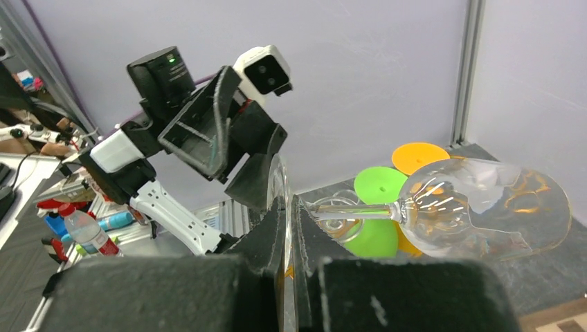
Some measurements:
1. How far into the scene is pixel (x=549, y=272), counting from the camera?
~58.3cm.
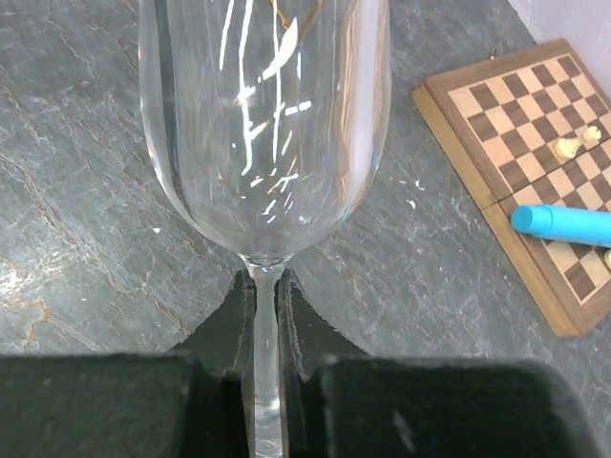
2. How far into the scene is pixel (x=530, y=38), counting from the camera?
~58.8cm.
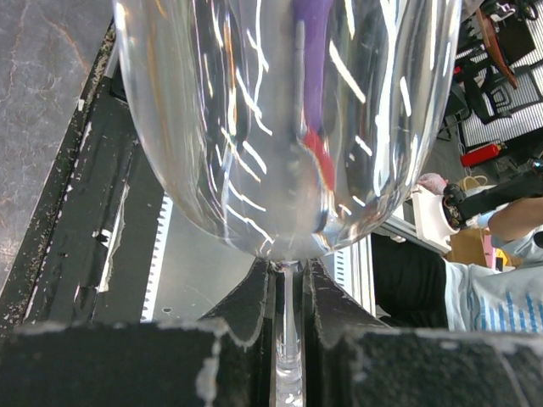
3. How far into the scene is pixel (x=41, y=103), counting from the camera?
~45.1cm.
